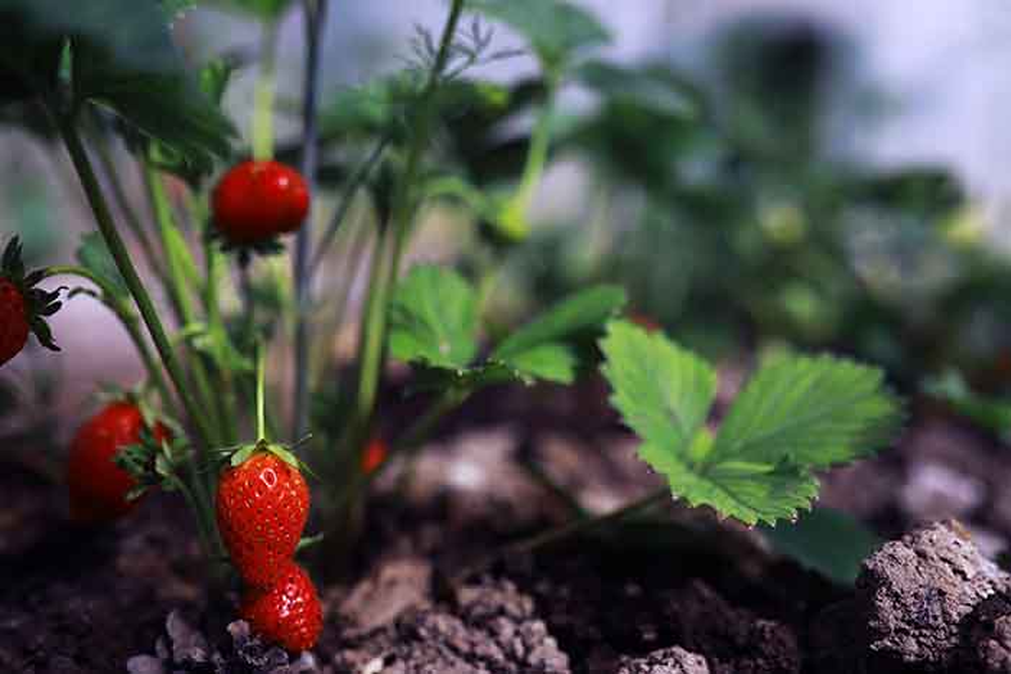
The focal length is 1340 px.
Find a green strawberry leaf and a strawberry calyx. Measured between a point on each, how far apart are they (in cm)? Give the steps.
Green strawberry leaf: pixel (754, 425), depth ≈ 35.8 cm
Strawberry calyx: pixel (267, 448), depth ≈ 29.8 cm
Gap across the image ≈ 11.9 cm
Depth gap = 35.8 - 29.8 = 6.0 cm
Straight-line distance = sqrt(gap across the image^2 + depth gap^2) = sqrt(11.9^2 + 6.0^2) = 13.3 cm
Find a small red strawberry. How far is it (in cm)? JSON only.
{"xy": [262, 513], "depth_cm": 29.2}
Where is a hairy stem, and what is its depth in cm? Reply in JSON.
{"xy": [135, 287], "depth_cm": 29.4}
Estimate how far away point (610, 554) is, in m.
0.38
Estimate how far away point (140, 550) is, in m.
0.38
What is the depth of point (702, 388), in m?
0.37
